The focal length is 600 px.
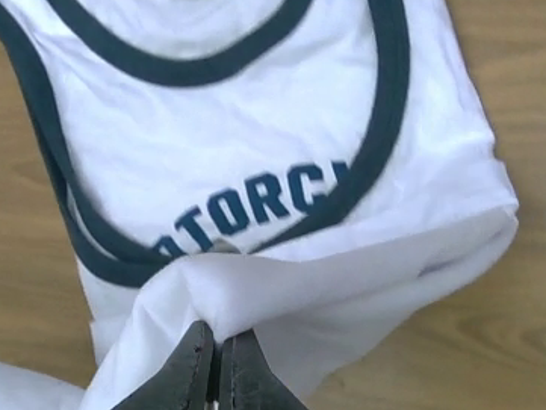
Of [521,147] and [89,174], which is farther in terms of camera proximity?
[89,174]

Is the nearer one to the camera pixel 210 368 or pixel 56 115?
pixel 210 368

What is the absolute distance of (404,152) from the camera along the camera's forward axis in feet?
0.990

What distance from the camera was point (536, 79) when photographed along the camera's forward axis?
0.285 meters

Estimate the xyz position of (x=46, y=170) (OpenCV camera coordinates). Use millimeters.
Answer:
(-149, -23, 387)

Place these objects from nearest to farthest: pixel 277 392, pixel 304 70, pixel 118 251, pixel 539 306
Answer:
pixel 277 392, pixel 539 306, pixel 304 70, pixel 118 251

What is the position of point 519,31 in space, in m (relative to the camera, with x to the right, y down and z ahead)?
(0.113, -0.080, 0.288)

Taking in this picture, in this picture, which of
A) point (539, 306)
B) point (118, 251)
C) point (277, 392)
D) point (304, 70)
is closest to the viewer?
point (277, 392)

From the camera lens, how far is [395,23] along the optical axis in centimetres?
30.0

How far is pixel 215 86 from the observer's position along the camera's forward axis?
341mm

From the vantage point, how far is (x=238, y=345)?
11.9 cm

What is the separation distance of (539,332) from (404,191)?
0.301 ft

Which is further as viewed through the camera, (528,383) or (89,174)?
(89,174)

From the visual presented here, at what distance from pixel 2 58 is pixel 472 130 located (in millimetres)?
305

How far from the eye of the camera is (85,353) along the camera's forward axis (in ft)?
1.238

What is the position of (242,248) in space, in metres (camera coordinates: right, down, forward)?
(-0.017, 0.025, 0.336)

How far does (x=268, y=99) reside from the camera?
1.085 feet

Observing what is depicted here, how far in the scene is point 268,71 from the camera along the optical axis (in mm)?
331

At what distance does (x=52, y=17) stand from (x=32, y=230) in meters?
0.138

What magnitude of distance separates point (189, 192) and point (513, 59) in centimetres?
18.0

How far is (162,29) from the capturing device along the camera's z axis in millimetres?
353

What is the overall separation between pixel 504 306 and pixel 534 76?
0.108m

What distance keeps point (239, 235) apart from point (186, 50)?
0.363 feet
